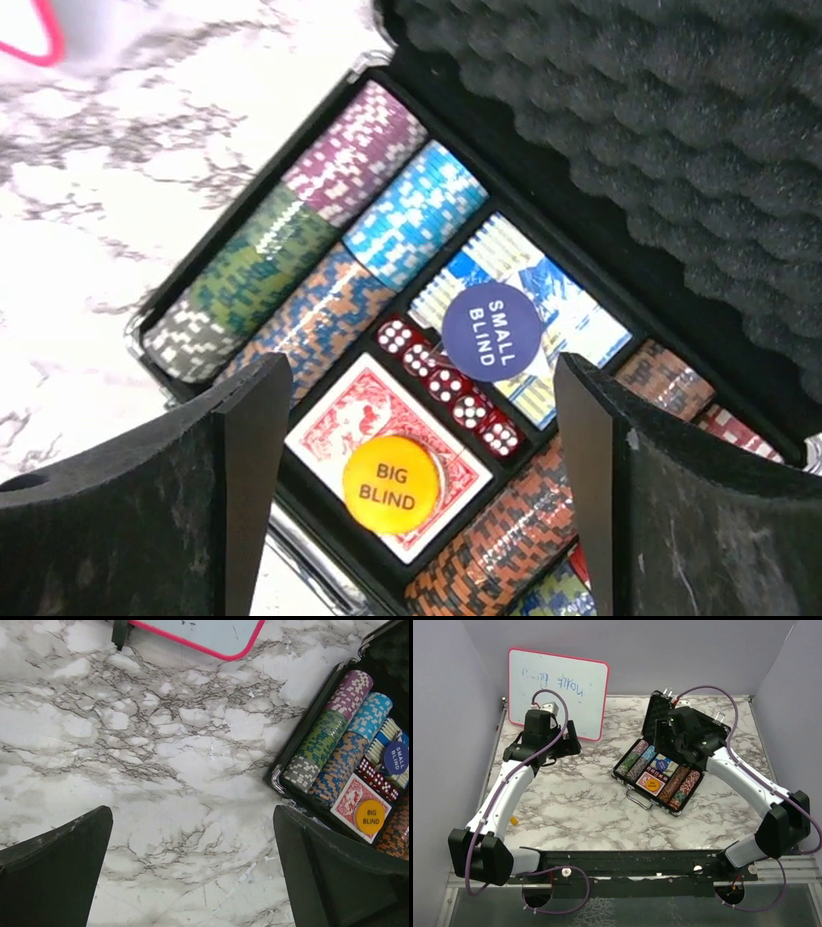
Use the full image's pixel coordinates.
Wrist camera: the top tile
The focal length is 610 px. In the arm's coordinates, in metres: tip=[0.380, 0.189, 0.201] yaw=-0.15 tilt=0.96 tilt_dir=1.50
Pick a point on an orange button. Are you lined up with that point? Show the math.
Orange button: at (388, 483)
Spot straight below the gripper: (473, 350)
Gap right in the image ≈ -0.043 m
Gap up in the image ≈ -0.065 m
Image right, in the arm's axes = (cos(yaw), sin(yaw)) = (cos(-0.15), sin(-0.15)) = (0.989, -0.149)
Image up, in the arm's axes = (-sin(yaw), cos(yaw)) = (0.149, 0.989)
Move = gap right × image right + gap up × image up = -0.043 × (0.989, -0.149) + (-0.065) × (0.149, 0.989) = (-0.052, -0.058) m
Goal = tip + move = (0.380, 0.189) + (-0.052, -0.058) = (0.328, 0.131) m
Distance to move = √((-0.052)² + (-0.058)²) = 0.078 m
Lined up (within 0.02 m)? 0.078 ≥ 0.02, so no
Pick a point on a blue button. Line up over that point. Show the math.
Blue button: at (491, 331)
Spot straight below the gripper: (473, 350)
Gap right in the image ≈ 0.010 m
Gap up in the image ≈ 0.010 m
Image right, in the arm's axes = (cos(yaw), sin(yaw)) = (cos(-0.15), sin(-0.15)) = (0.989, -0.149)
Image up, in the arm's axes = (-sin(yaw), cos(yaw)) = (0.149, 0.989)
Move = gap right × image right + gap up × image up = 0.010 × (0.989, -0.149) + 0.010 × (0.149, 0.989) = (0.011, 0.008) m
Goal = tip + move = (0.380, 0.189) + (0.011, 0.008) = (0.391, 0.197) m
Distance to move = √(0.011² + 0.008²) = 0.014 m
Lined up already (within 0.02 m)? 0.014 < 0.02, so yes
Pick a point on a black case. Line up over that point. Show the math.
Black case: at (757, 119)
Spot straight below the gripper: (473, 350)
Gap right in the image ≈ 0.094 m
Gap up in the image ≈ 0.070 m
Image right, in the arm's axes = (cos(yaw), sin(yaw)) = (cos(-0.15), sin(-0.15)) = (0.989, -0.149)
Image up, in the arm's axes = (-sin(yaw), cos(yaw)) = (0.149, 0.989)
Move = gap right × image right + gap up × image up = 0.094 × (0.989, -0.149) + 0.070 × (0.149, 0.989) = (0.103, 0.055) m
Goal = tip + move = (0.380, 0.189) + (0.103, 0.055) = (0.483, 0.244) m
Distance to move = √(0.103² + 0.055²) = 0.117 m
Lined up already (within 0.02 m)? 0.117 ≥ 0.02, so no
